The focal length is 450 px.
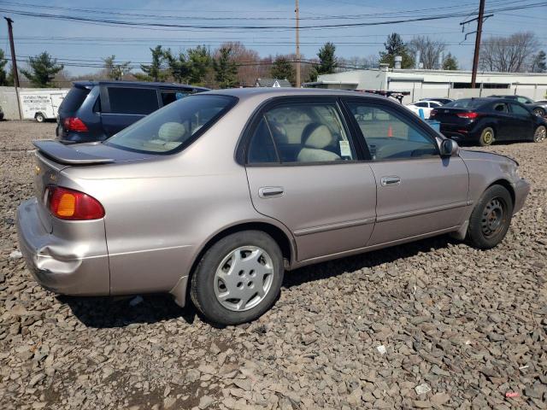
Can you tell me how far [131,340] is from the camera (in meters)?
2.99

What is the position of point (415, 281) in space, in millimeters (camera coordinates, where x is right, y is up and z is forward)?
(1225, -658, 3902)

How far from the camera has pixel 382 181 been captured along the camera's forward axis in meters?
3.61

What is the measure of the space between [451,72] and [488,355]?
2180 inches

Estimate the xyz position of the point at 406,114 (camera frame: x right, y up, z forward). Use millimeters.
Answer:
(1178, 799, 4020)

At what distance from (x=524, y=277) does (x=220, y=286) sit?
277cm

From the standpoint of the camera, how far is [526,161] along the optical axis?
10500 millimetres

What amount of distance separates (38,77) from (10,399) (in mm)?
53529

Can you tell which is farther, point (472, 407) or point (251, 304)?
point (251, 304)

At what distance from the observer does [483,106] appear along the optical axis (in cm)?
1352

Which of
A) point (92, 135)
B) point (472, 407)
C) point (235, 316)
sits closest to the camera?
point (472, 407)

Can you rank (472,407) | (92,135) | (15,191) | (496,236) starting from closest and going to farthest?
(472,407)
(496,236)
(15,191)
(92,135)

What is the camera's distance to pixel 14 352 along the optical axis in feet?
9.29

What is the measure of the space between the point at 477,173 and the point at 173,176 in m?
2.98

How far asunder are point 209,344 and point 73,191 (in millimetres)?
1280

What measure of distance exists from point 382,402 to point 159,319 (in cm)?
163

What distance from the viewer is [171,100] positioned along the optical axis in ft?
31.0

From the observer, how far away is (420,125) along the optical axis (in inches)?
160

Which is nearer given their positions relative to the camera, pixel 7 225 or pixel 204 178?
pixel 204 178

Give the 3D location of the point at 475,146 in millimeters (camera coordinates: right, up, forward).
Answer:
(6188, 1792, 13883)

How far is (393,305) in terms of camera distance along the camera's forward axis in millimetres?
3492

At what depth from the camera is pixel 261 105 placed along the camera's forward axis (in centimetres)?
322

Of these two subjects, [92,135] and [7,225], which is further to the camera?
[92,135]
